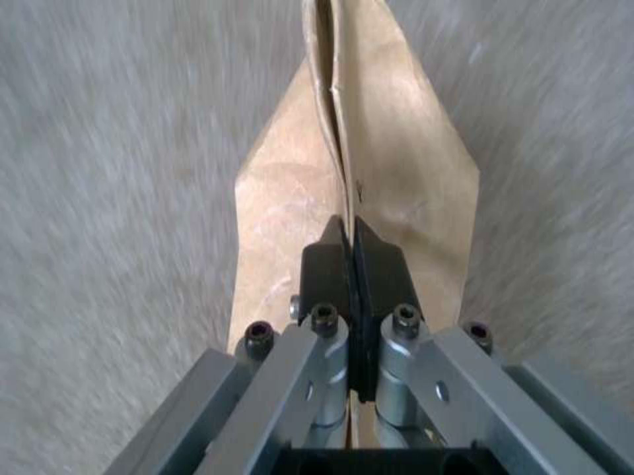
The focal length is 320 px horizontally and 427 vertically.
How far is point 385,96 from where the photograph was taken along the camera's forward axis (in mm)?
151

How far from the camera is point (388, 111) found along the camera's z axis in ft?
0.501

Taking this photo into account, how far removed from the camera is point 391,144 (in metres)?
0.155

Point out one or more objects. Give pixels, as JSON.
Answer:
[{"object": "bag", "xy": [403, 164]}]
